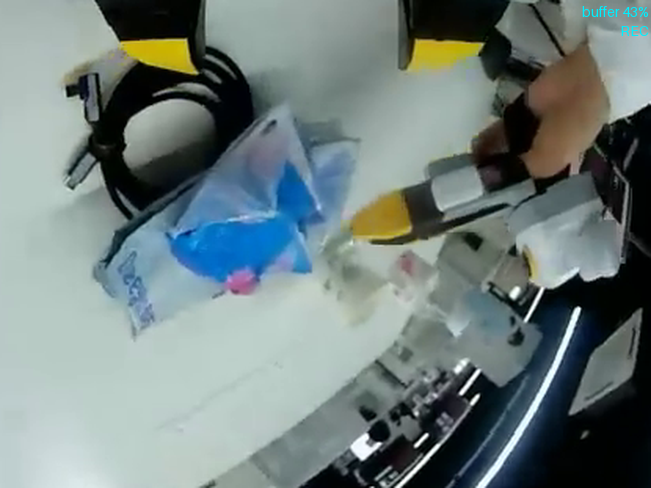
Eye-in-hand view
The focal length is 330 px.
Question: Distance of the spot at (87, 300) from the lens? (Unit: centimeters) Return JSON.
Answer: {"estimate_cm": 19.0}

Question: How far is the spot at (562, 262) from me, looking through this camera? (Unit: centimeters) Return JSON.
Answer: {"estimate_cm": 18.3}

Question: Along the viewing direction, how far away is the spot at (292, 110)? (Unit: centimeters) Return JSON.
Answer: {"estimate_cm": 22.7}

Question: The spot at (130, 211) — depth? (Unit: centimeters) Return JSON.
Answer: {"estimate_cm": 16.7}

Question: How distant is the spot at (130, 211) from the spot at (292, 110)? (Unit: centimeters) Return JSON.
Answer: {"estimate_cm": 13.3}

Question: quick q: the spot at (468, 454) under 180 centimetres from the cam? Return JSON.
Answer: {"estimate": false}

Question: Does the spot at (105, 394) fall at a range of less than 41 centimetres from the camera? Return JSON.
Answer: {"estimate": true}

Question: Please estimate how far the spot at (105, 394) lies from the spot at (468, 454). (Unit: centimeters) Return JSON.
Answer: {"estimate_cm": 541.6}

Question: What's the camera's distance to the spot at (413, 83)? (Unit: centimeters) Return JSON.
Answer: {"estimate_cm": 31.4}

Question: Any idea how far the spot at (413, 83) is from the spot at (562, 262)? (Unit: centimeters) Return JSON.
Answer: {"estimate_cm": 23.5}

